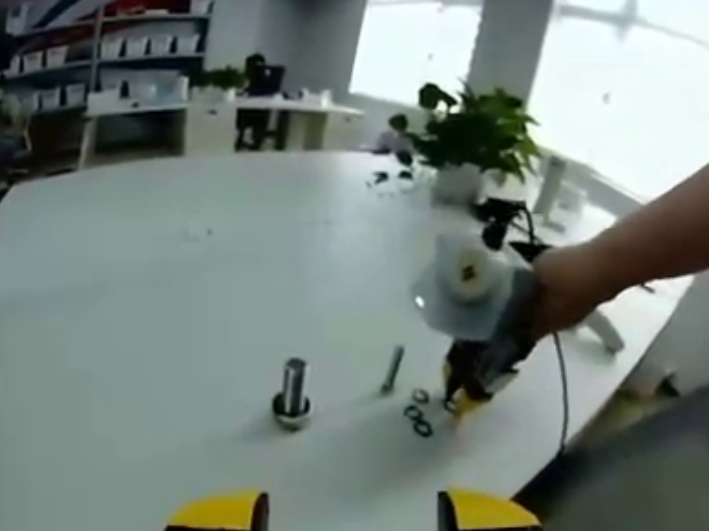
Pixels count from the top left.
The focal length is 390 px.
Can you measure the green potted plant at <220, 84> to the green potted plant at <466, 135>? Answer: 2900 mm
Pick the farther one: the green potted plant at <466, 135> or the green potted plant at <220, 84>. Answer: the green potted plant at <220, 84>
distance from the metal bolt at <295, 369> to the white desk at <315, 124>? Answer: 3474 mm
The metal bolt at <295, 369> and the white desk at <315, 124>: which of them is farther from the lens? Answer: the white desk
